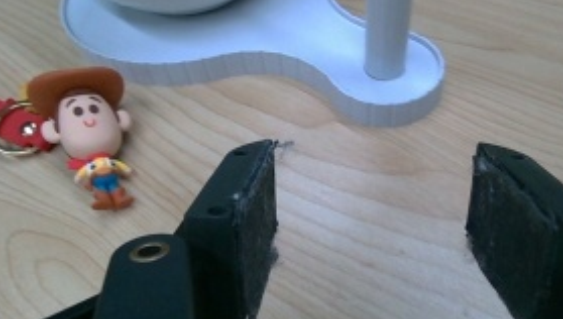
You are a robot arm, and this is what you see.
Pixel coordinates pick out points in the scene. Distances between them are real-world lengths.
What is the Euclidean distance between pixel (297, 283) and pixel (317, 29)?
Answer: around 140 mm
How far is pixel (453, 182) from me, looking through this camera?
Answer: around 181 mm
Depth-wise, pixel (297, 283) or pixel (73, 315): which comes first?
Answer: pixel (73, 315)
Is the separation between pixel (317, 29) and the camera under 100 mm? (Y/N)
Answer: N
